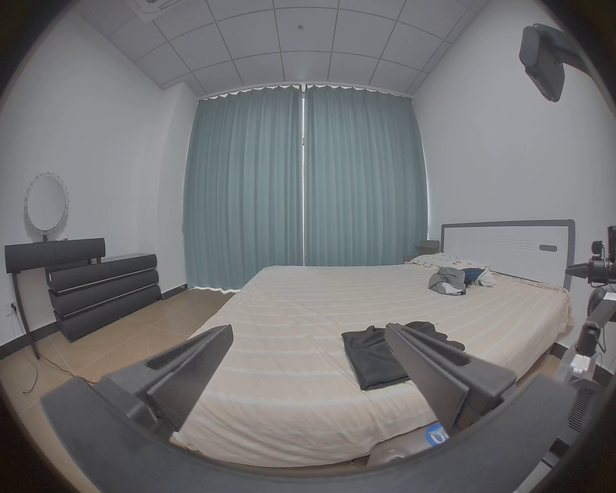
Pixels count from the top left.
(1) For this photo, is the spot at pixel (314, 217) or the spot at pixel (250, 294) closer to the camera?
Solution: spot at pixel (250, 294)
(2) Farther one, the spot at pixel (218, 306) or the spot at pixel (283, 198)?
Solution: spot at pixel (283, 198)
(3) Quick one: depth of the spot at pixel (412, 110), in meters? Leave out the unit.
Solution: 1.81
(4) Say the depth of the spot at pixel (386, 195). Use meters. Leave out the unit.
Solution: 1.92
(5) How far off is the spot at pixel (246, 107) from whoever took this picture, in meters? Leave out the unit.
Solution: 1.83
(6) Estimate how far the spot at pixel (218, 306) lies from the spot at pixel (386, 195) in the physical scene. Use meters. Leave out the unit.
Solution: 2.34
(7) How much is the distance from the spot at pixel (283, 198) to the spot at pixel (246, 107), in meters? Leave out the unit.
Solution: 1.48
